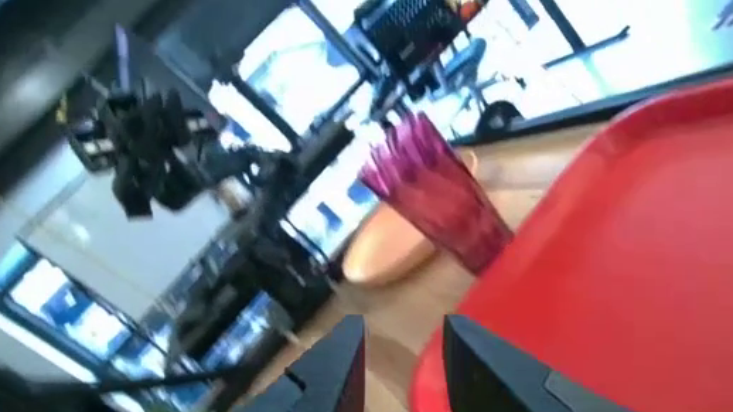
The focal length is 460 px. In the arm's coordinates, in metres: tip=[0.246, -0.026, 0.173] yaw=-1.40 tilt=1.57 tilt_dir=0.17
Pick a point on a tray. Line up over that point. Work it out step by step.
Tray: at (654, 252)
Spot straight below the gripper: below the image
Gap right in the image ≈ 0.094 m
Gap up in the image ≈ 0.205 m
Image right, in the arm's axes = (cos(yaw), sin(yaw)) = (cos(-1.40), sin(-1.40)) = (0.170, -0.985)
Image up, in the arm's axes = (-sin(yaw), cos(yaw)) = (0.985, 0.170)
Move = gap right · image right + gap up · image up = 0.094 · (0.170, -0.985) + 0.205 · (0.985, 0.170) = (0.218, -0.058) m
Target = tip + move = (0.246, -0.026) + (0.218, -0.058) = (0.464, -0.084) m
Length of the move = √(0.218² + (-0.058)²) = 0.226 m
Lined up already (within 0.02 m)? 0.226 ≥ 0.02, so no
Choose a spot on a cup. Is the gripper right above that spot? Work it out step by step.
Cup: at (435, 196)
Spot straight below the gripper: below the image
Gap right in the image ≈ 0.005 m
Gap up in the image ≈ 0.324 m
Image right, in the arm's axes = (cos(yaw), sin(yaw)) = (cos(-1.40), sin(-1.40)) = (0.170, -0.985)
Image up, in the arm's axes = (-sin(yaw), cos(yaw)) = (0.985, 0.170)
Move = gap right · image right + gap up · image up = 0.005 · (0.170, -0.985) + 0.324 · (0.985, 0.170) = (0.320, 0.050) m
Target = tip + move = (0.246, -0.026) + (0.320, 0.050) = (0.566, 0.024) m
Length of the move = √(0.320² + 0.050²) = 0.324 m
Lined up (within 0.02 m)? 0.324 ≥ 0.02, so no
